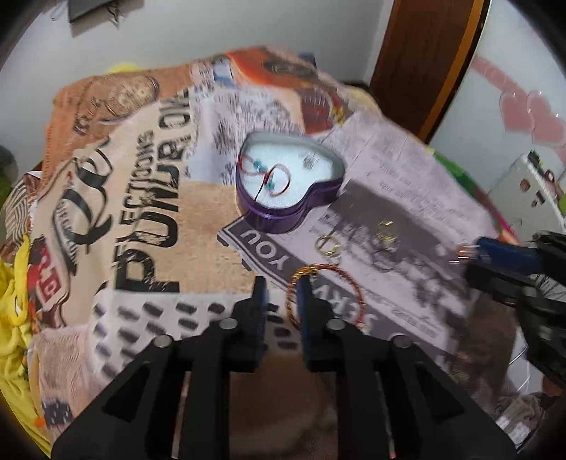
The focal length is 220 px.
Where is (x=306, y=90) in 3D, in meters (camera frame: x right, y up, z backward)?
(0.040, 0.248, -0.334)

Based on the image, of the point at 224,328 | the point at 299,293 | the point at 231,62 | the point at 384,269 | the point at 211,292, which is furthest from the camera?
the point at 231,62

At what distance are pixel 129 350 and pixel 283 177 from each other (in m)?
0.169

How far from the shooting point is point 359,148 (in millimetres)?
248

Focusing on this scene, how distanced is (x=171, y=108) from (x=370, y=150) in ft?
0.860

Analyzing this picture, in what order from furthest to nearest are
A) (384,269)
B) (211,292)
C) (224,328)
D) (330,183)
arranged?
(330,183), (384,269), (211,292), (224,328)

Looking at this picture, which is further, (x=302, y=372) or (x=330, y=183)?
(x=330, y=183)

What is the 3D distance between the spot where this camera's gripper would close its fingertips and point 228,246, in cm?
5.4

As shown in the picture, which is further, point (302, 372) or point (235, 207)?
point (235, 207)

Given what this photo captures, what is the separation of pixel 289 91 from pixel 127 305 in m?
0.350

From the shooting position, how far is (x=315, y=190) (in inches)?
7.01

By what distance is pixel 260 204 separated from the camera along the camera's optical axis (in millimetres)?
157

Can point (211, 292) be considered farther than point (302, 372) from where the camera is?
Yes

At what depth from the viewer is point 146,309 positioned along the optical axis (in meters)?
0.098

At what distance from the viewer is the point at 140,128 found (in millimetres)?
205

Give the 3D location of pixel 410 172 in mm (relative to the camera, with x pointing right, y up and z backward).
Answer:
(157, 69, -231)

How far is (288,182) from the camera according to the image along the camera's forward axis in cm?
17.9

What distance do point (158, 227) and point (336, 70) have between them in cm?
202.6

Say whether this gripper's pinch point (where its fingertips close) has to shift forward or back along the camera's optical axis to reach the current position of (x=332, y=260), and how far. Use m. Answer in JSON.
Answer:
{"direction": "forward", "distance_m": 0.034}

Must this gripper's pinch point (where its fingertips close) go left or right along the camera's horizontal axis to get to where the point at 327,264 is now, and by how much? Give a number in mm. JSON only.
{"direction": "right", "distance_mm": 34}

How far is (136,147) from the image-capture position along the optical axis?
20.1cm

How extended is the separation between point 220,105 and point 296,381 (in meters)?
0.282

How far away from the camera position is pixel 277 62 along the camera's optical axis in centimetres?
49.9

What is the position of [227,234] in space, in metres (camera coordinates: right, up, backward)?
(-0.044, -0.004, -0.166)

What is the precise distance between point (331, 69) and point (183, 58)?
1.226m

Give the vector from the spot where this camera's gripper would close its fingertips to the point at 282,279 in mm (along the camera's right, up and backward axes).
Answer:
(-1, -1, -19)

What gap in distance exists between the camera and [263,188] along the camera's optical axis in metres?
0.176
